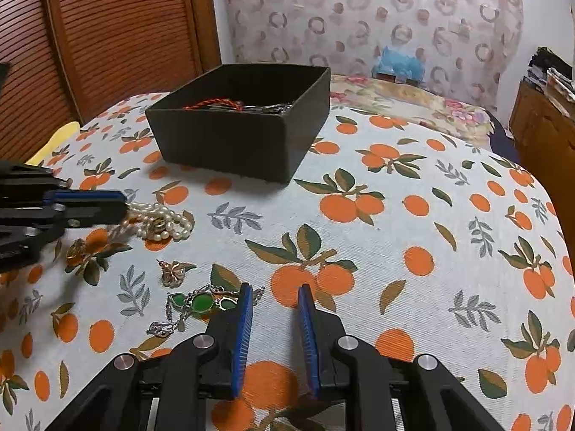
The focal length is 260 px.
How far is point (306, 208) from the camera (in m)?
0.17
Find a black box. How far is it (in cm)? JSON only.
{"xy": [243, 129], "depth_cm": 16.6}
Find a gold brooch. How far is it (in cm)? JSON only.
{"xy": [173, 273], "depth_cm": 14.4}
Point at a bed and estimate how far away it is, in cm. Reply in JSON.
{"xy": [404, 95], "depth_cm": 100.5}
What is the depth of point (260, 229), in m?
0.17
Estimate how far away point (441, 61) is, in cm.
130.6
